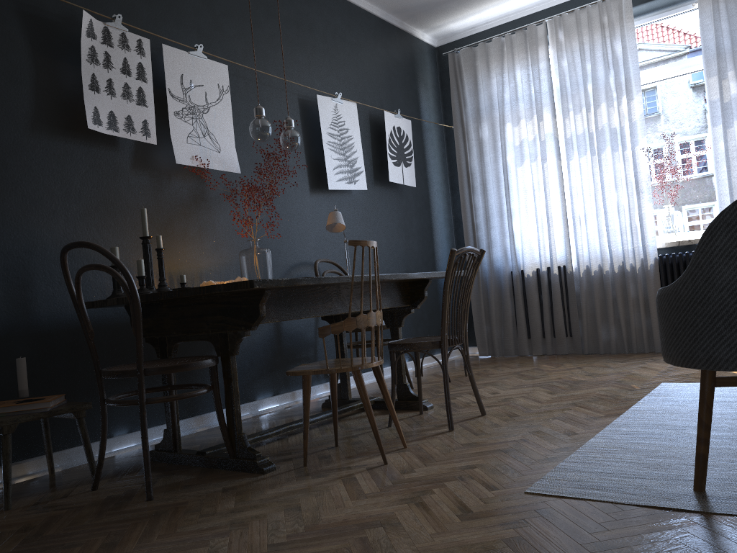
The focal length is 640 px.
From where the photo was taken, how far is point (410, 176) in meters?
5.29

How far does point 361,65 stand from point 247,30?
1241 millimetres

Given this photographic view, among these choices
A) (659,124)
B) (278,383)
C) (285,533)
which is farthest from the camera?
(659,124)

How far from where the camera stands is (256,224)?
11.9 feet

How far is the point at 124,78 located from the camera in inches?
125

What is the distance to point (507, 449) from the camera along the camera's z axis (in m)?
2.43

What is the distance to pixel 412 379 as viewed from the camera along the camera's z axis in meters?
4.71

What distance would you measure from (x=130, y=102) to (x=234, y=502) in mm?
2096

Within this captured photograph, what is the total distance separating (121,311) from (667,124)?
4374 millimetres

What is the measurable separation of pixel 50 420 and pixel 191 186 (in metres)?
1.44

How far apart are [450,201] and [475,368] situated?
1.80m

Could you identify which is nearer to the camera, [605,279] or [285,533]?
[285,533]

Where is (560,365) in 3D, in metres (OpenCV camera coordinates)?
(1.41, 0.58, 4.69)

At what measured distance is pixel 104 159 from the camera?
10.3 feet

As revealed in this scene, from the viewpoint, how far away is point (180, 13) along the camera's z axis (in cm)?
361

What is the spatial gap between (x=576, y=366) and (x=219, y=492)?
10.0ft

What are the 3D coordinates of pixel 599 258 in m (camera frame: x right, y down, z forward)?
(1.85, -0.22, 5.12)

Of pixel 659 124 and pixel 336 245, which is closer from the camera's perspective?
pixel 336 245

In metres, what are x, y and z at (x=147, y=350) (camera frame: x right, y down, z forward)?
(-1.12, 0.32, 3.25)

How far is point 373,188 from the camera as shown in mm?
5034

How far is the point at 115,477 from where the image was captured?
2.57m

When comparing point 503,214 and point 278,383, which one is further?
point 503,214

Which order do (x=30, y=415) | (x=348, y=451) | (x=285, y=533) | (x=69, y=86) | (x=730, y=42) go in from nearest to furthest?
(x=285, y=533) < (x=30, y=415) < (x=348, y=451) < (x=69, y=86) < (x=730, y=42)
